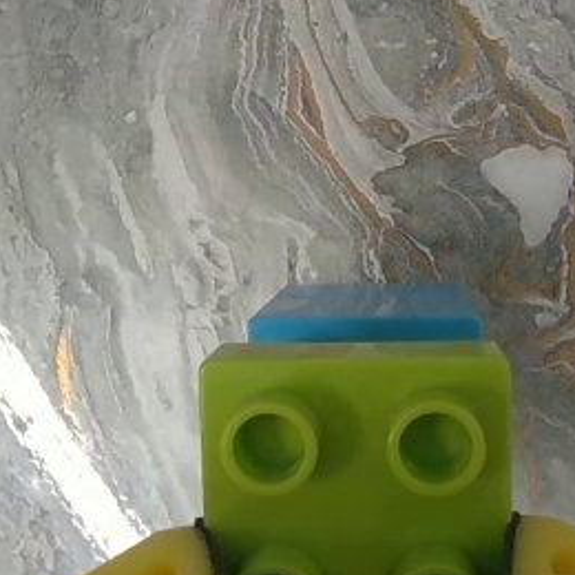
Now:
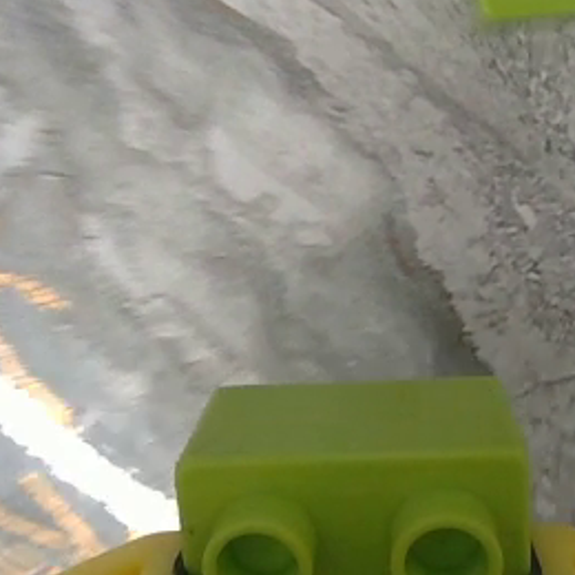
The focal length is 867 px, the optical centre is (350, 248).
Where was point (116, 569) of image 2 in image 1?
on the gripper
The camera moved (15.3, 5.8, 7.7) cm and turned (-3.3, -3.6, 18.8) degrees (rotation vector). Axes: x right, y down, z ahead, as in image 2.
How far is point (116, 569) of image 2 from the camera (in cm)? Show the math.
Same point in image 1: it moves with the camera, so can't triangulate
Depth ≈ 8.1 cm
